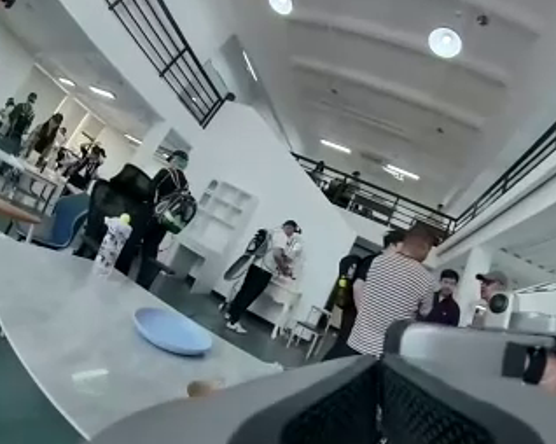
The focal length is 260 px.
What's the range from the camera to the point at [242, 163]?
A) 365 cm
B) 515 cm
B)
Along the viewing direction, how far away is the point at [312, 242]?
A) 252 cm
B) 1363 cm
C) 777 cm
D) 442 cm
D)
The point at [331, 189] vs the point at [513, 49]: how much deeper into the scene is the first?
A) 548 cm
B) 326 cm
B)
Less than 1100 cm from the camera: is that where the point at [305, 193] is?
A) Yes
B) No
A)
